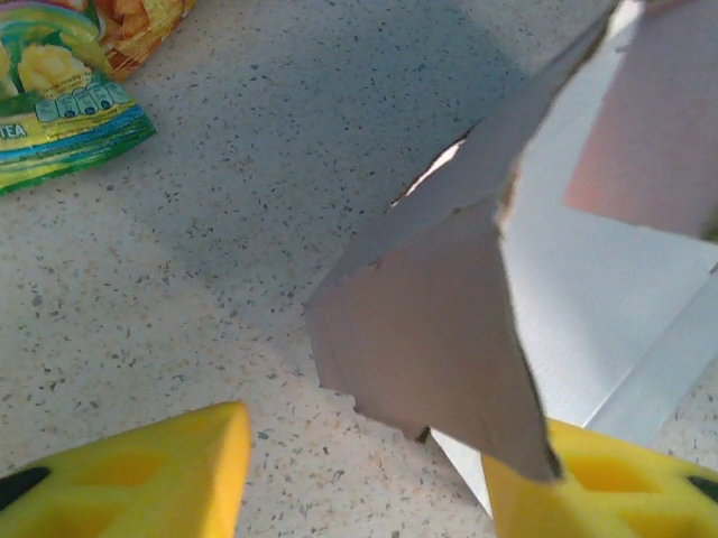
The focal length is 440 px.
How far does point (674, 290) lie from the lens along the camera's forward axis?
0.902ft

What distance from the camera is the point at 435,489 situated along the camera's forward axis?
20.5 cm

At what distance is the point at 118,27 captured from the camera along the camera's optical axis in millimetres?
233

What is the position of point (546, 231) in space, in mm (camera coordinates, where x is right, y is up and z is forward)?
(116, 23, 268)

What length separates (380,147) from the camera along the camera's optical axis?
0.857 feet

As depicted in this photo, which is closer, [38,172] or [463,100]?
[38,172]

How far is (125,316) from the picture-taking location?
20.0 centimetres

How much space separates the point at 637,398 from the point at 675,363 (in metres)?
0.038

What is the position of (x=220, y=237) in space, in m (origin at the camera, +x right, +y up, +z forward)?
(-0.070, 0.016, 0.222)

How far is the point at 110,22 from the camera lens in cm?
23.2

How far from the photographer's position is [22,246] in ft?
0.657

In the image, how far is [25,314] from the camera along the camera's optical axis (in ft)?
0.628

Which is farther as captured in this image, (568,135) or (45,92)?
(568,135)

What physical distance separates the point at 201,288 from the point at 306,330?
55mm

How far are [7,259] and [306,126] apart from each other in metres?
0.163

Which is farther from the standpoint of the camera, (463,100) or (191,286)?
(463,100)

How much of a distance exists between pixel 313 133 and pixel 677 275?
24.8cm
